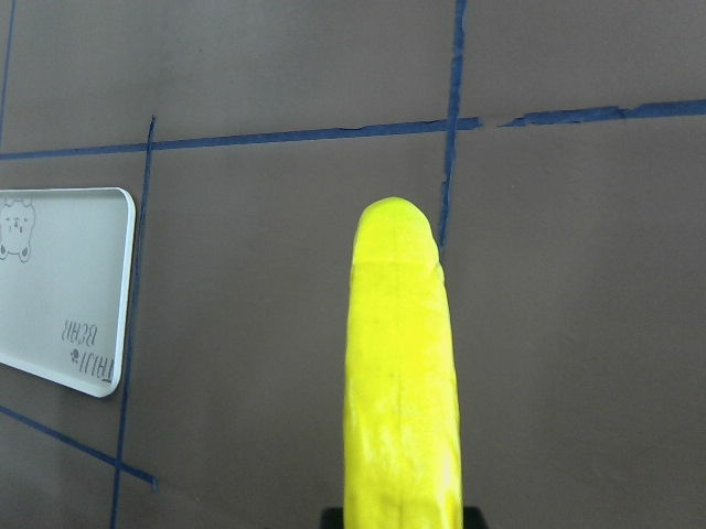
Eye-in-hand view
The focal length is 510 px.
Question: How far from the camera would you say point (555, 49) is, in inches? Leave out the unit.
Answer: 15.6

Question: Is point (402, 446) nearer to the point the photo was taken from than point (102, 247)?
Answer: Yes.

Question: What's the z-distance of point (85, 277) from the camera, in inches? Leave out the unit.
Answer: 28.3

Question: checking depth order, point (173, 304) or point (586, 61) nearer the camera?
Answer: point (586, 61)

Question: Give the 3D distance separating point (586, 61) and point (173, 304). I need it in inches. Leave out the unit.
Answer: 19.7

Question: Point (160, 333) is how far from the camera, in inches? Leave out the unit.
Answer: 24.6

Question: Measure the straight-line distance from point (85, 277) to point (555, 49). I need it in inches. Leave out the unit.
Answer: 25.7

